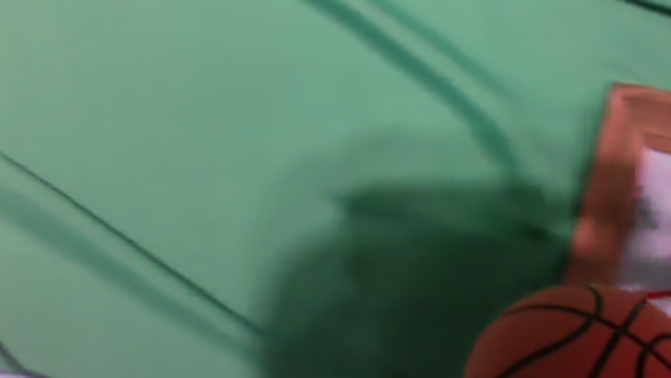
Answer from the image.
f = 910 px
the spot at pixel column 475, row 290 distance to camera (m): 0.488
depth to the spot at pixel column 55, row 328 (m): 0.481
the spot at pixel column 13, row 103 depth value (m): 0.462
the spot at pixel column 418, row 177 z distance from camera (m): 0.474
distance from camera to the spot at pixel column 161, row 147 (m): 0.467
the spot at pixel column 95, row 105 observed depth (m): 0.463
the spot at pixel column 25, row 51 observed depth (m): 0.458
